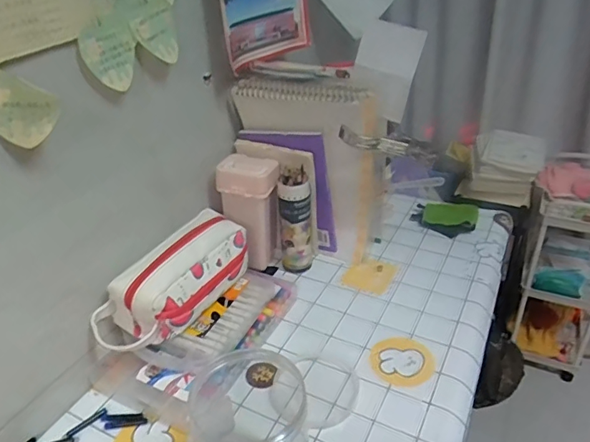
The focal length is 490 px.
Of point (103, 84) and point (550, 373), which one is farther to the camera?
point (550, 373)

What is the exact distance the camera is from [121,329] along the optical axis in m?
0.616

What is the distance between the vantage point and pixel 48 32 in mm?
449

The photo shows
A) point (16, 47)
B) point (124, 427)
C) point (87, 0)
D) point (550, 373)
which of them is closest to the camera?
point (16, 47)

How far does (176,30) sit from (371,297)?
1.501ft

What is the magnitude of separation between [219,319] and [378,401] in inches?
8.68

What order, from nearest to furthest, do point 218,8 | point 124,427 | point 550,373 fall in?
point 124,427 < point 218,8 < point 550,373

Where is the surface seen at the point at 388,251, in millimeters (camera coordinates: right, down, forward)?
(161, 53, 839)

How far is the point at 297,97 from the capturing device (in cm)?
68.4

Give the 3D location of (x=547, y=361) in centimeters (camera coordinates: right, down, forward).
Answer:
(80.0, 44.5, 155.3)

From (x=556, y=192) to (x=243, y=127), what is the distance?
1.078m

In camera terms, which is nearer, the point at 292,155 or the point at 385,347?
the point at 385,347

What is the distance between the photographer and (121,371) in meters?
0.605

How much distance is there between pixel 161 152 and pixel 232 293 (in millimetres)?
214

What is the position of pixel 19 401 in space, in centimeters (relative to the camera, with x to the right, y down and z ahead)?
(-30.3, 19.8, 53.8)

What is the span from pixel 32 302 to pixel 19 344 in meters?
0.047

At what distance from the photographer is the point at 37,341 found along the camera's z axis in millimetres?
553

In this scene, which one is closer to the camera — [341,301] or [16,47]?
[16,47]

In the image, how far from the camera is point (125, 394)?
58.8 cm

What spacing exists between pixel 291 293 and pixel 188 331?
17.1 centimetres

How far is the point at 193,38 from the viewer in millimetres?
641

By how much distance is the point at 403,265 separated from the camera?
32.01 inches

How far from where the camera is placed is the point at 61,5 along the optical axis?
457 mm
